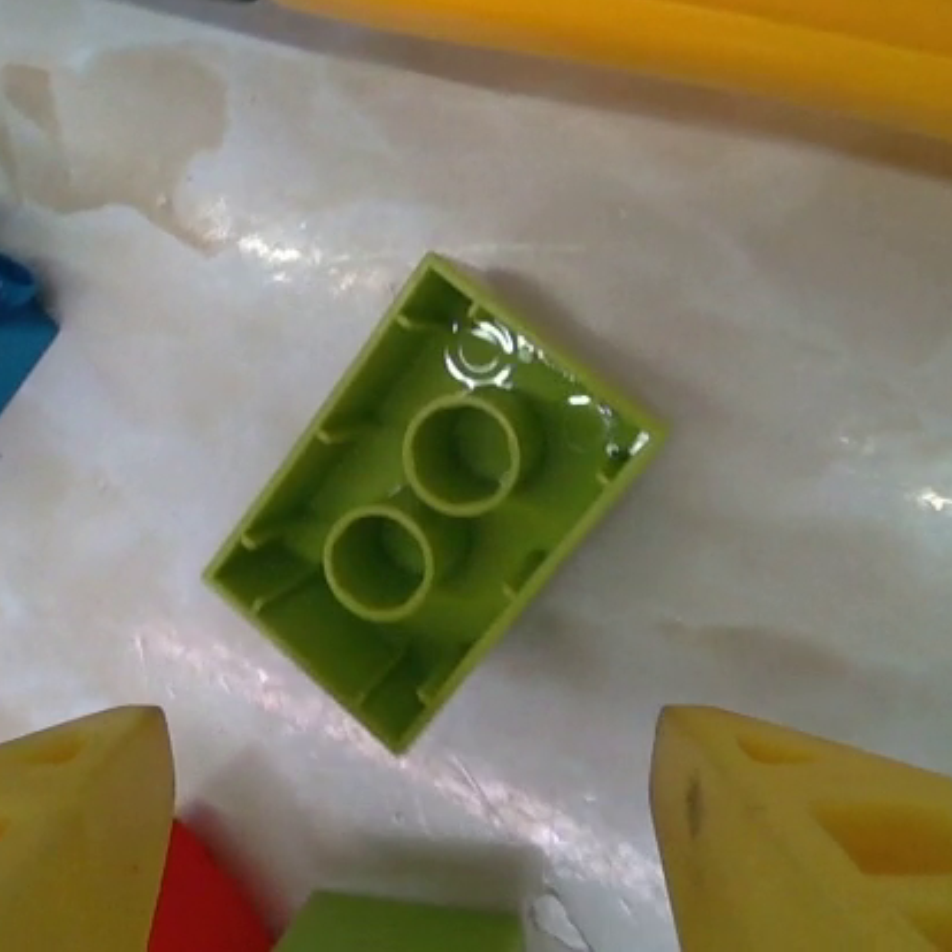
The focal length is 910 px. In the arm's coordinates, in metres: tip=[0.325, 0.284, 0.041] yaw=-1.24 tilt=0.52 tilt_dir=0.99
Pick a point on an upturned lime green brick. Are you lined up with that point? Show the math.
Upturned lime green brick: pixel (431, 500)
Going straight down, the gripper lands at: (436, 722)
Offset right in the image: about -0.001 m
Offset up in the image: about 0.025 m
Image right, in the arm's axes = (cos(yaw), sin(yaw)) = (cos(-1.24), sin(-1.24)) = (0.325, -0.946)
Image up, in the arm's axes = (-sin(yaw), cos(yaw)) = (0.946, 0.325)
Move = offset right * image right + offset up * image up = -0.001 * (0.325, -0.946) + 0.025 * (0.946, 0.325) = (0.023, 0.009) m
Target = tip + move = (0.325, 0.284) + (0.023, 0.009) = (0.348, 0.293) m
Length of the move = sqrt(0.023^2 + 0.009^2) = 0.025 m
Lined up (within 0.02 m)? 0.025 >= 0.02, so no
